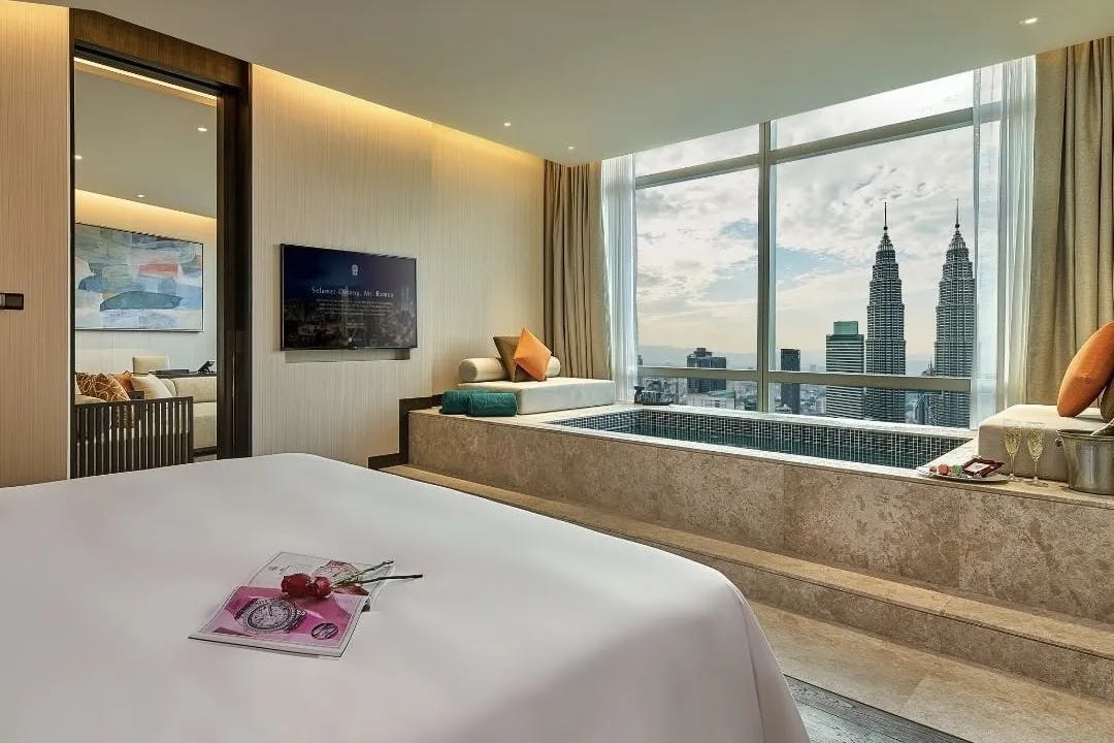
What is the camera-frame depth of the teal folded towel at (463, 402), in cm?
474.4
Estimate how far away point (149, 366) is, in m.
3.80
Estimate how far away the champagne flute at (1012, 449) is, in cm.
255.3
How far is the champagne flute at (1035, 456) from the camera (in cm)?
247.5
